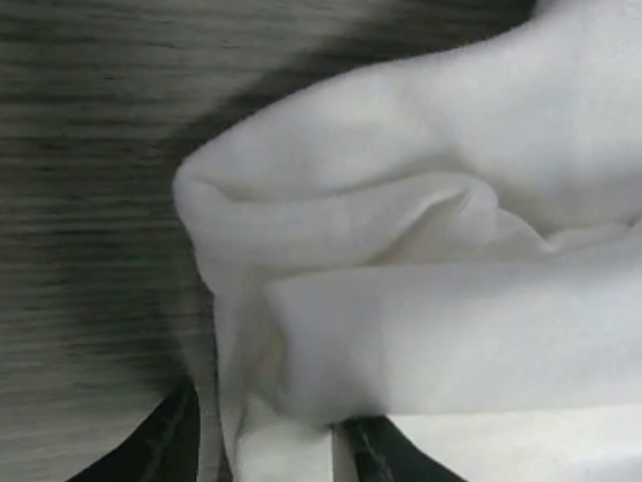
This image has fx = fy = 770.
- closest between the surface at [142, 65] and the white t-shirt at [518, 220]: The surface at [142, 65]
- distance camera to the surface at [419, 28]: 125mm
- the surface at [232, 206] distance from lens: 121mm
